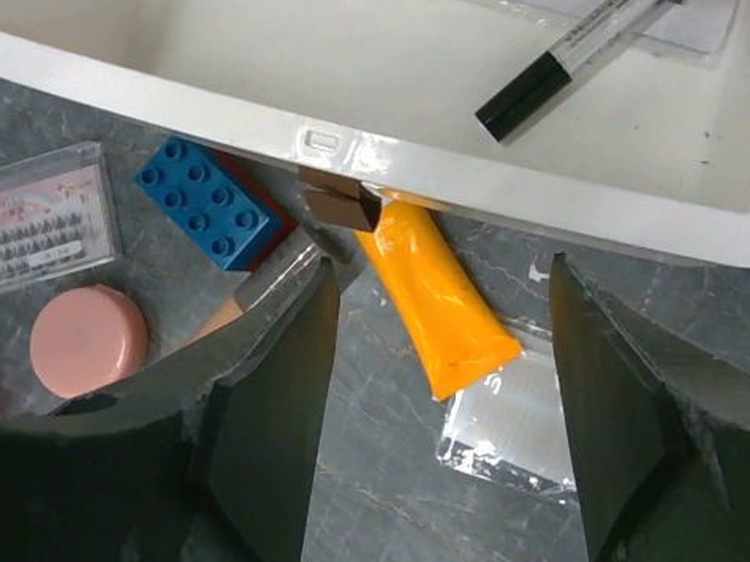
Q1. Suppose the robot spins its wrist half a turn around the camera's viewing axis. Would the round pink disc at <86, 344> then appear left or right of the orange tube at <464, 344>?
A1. Right.

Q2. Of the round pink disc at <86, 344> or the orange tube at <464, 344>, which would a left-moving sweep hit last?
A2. The round pink disc.

